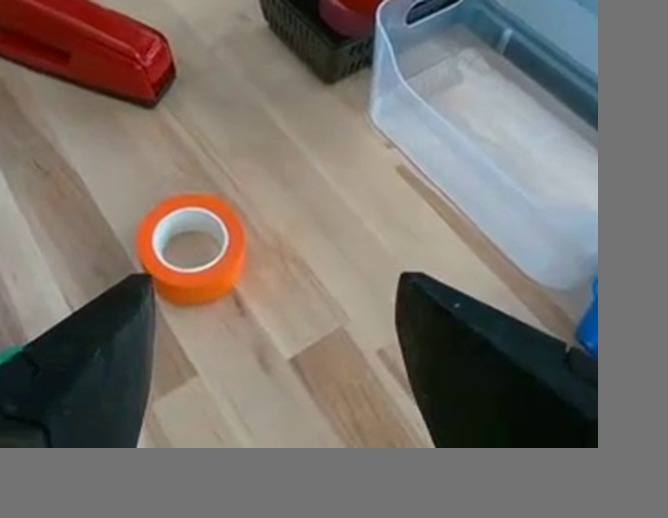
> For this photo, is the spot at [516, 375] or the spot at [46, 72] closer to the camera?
the spot at [516, 375]
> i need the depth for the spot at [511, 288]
about 367 millimetres
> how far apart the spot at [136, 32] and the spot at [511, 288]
about 291 millimetres
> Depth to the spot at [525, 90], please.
about 448 millimetres
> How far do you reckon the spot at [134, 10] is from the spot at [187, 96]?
about 109 millimetres
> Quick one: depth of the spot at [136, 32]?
about 389 millimetres
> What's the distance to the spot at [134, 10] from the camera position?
about 467 millimetres
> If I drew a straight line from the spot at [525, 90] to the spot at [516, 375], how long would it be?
about 416 millimetres
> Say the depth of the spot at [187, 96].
about 423 millimetres
